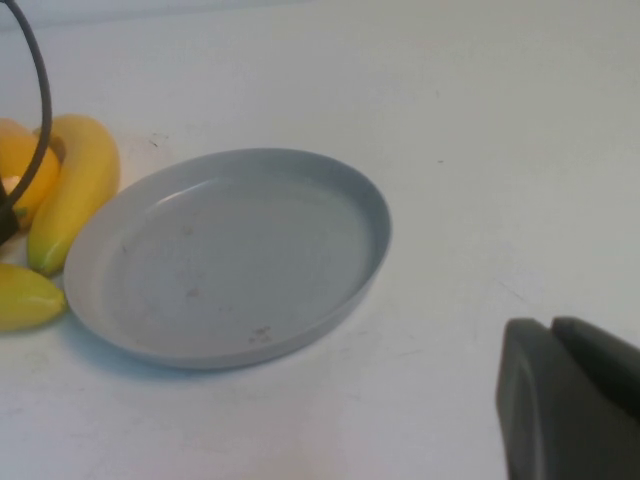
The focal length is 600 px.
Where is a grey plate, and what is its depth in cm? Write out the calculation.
Pixel: (231, 260)
Endpoints: (68, 300), (390, 220)
Apparent span = √((390 - 68)² + (300 - 220)²) = 332 px
Physical span ≈ 18.8 cm
Distance = focal length × physical span / apparent span = 600 × 18.8 / 332 = 34.0 cm
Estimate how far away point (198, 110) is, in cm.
52.8
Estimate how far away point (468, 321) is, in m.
0.308
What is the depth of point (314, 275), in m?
0.344
